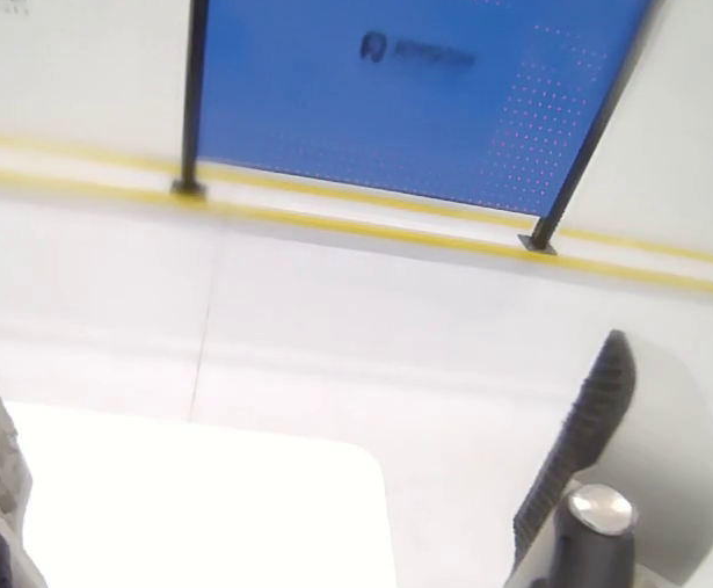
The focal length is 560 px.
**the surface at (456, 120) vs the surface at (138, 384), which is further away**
surface at (456, 120)

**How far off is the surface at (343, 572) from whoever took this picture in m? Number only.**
0.39

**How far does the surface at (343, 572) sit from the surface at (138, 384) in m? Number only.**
1.06

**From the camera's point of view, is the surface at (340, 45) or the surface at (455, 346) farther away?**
surface at (340, 45)

